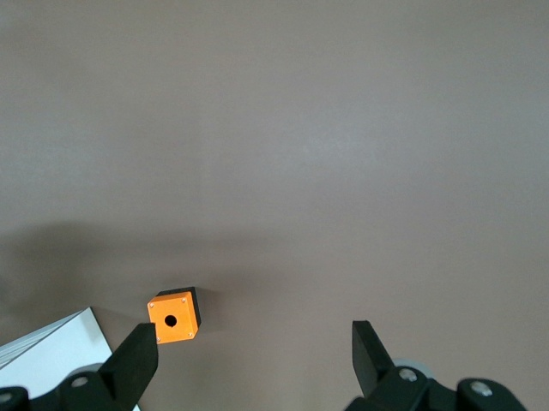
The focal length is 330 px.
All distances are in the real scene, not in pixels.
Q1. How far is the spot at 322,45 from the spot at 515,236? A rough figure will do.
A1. 53 cm

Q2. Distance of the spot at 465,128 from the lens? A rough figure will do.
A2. 62 cm

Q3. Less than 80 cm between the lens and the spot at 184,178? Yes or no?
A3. yes

